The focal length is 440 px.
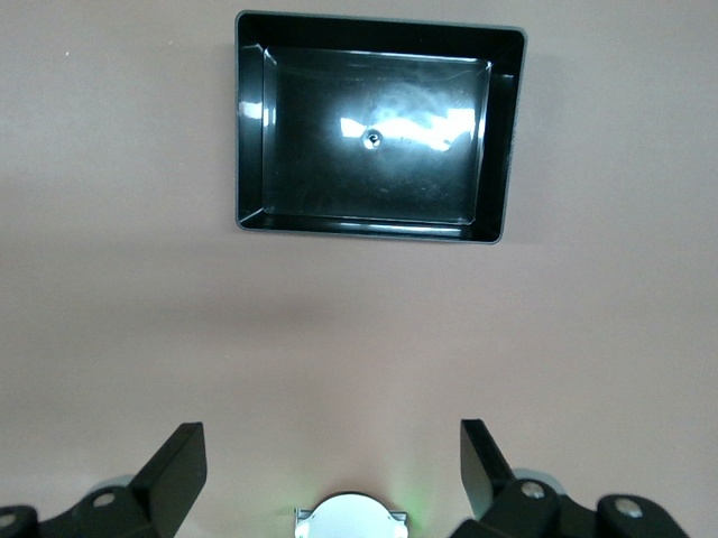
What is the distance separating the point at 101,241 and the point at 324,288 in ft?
1.09

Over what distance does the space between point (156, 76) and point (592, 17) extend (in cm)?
57.5

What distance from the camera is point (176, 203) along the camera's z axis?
2.013 ft

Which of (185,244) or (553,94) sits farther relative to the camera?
(185,244)

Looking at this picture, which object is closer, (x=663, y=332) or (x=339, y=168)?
(x=339, y=168)

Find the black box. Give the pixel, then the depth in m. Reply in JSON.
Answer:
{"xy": [337, 179], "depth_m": 0.603}

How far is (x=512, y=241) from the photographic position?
618 millimetres

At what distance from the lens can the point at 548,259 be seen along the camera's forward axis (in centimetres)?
62.3

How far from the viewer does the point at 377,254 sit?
2.051ft

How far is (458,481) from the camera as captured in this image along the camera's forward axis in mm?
708

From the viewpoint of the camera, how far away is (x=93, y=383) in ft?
2.22

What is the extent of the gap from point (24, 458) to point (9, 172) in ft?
1.53

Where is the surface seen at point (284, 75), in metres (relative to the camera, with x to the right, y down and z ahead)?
(-0.103, -0.259, 0.573)

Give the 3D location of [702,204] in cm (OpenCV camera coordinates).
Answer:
(47.7, -9.3, 60.1)

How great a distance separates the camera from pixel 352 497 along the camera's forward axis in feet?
2.35

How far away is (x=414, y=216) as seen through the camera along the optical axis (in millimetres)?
613

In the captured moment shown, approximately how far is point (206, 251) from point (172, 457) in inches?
21.15

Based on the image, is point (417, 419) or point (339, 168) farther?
point (417, 419)
